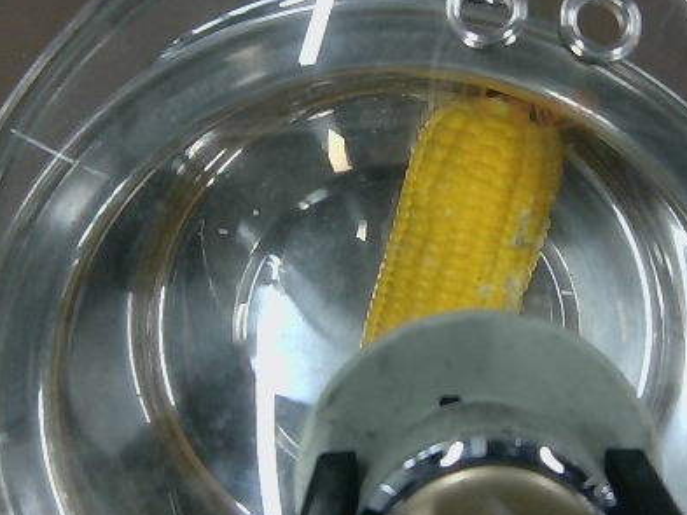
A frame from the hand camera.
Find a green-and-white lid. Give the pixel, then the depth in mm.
can't see any green-and-white lid
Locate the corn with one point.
column 469, row 222
